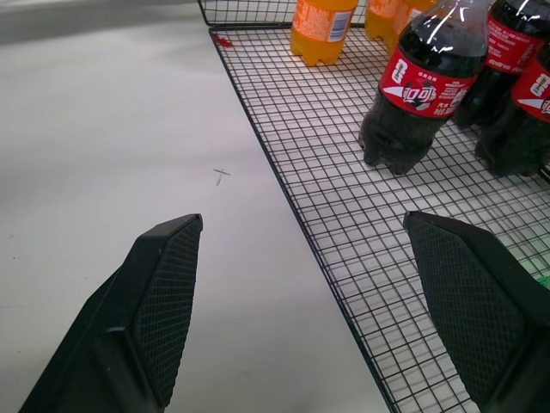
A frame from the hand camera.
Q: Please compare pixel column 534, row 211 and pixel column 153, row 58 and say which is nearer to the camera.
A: pixel column 534, row 211
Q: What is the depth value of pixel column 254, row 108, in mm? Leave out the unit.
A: 324
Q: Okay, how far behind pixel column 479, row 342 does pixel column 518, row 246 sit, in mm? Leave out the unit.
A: 200
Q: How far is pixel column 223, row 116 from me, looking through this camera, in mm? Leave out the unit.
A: 309
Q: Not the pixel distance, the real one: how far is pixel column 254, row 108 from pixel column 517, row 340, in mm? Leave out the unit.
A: 295
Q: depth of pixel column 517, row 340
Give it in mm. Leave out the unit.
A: 59
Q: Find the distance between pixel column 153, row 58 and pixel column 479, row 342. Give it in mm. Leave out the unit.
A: 370
